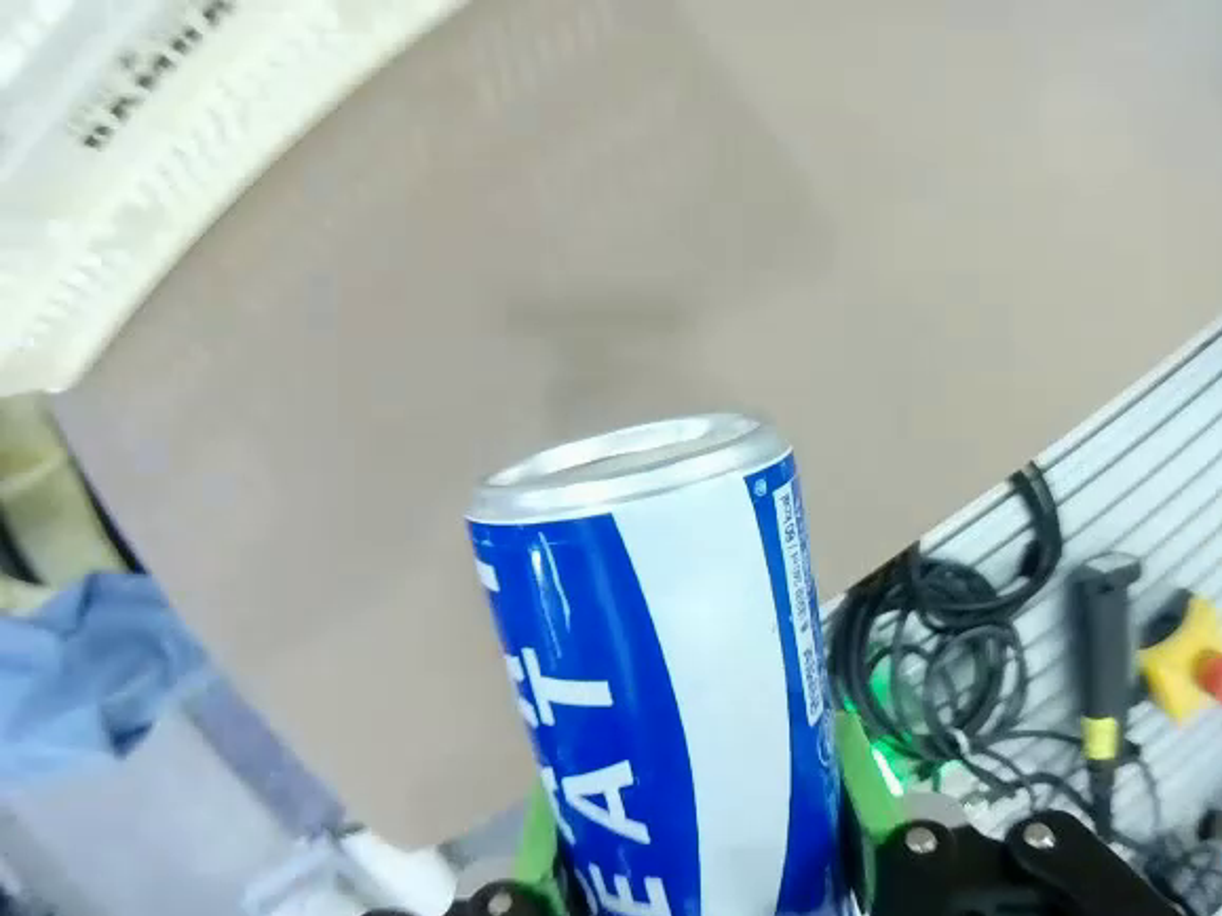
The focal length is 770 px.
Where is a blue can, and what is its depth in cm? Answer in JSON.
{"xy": [657, 699], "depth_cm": 9.9}
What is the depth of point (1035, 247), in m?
0.343
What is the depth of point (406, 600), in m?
0.358
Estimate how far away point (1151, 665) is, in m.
0.519
